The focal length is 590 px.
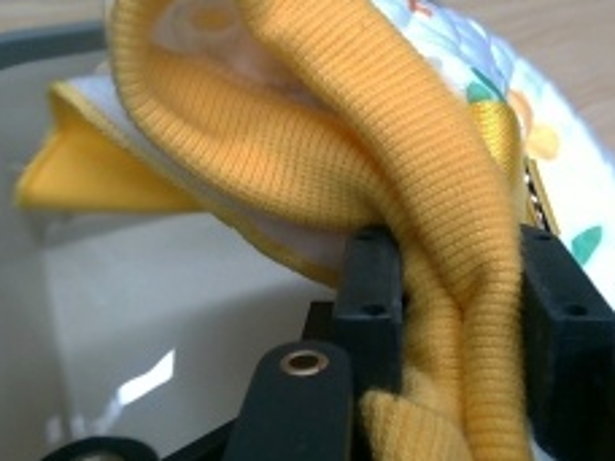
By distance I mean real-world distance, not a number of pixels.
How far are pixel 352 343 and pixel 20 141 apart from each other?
0.684ft

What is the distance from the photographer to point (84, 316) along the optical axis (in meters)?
0.255

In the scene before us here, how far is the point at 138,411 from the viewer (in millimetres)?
236

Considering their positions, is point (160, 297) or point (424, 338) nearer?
point (424, 338)

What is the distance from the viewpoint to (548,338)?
0.240 ft

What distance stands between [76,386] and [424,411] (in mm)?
198

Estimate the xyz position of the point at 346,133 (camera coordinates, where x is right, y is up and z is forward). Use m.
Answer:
(0.007, 0.016, 0.098)

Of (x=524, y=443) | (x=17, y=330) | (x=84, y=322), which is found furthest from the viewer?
(x=84, y=322)

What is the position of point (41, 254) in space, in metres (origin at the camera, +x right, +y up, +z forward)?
(-0.111, -0.010, 0.267)

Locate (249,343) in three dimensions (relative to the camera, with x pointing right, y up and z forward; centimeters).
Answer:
(-2.3, -4.7, 25.0)

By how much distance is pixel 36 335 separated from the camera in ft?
0.786

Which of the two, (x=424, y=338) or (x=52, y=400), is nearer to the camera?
(x=424, y=338)

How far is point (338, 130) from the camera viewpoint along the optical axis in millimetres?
99

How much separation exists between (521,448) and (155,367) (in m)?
0.193

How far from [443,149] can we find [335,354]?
0.036 metres

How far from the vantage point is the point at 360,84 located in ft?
0.295

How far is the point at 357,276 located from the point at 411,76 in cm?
3.2

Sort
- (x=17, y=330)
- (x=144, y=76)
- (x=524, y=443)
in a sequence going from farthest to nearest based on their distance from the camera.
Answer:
(x=17, y=330), (x=144, y=76), (x=524, y=443)

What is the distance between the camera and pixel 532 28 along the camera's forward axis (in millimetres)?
368

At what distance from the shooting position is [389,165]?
91mm

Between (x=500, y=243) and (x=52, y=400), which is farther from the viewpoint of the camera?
(x=52, y=400)

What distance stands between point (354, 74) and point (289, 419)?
0.053 m

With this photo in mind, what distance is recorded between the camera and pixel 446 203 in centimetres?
8.9
